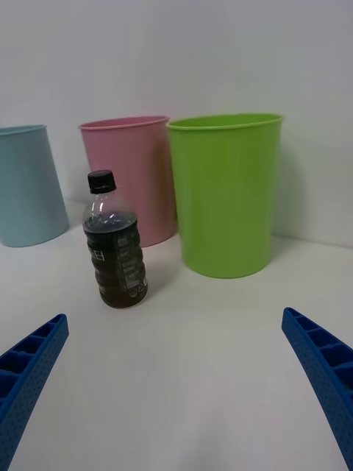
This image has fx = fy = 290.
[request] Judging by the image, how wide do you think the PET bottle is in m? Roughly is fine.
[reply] around 0.07m
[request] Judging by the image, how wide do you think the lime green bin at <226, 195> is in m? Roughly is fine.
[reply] around 0.14m
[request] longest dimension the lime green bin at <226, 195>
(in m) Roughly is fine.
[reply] around 0.27m
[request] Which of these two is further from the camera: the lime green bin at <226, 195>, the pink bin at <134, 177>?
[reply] the pink bin
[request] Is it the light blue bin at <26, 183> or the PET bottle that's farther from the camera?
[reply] the light blue bin
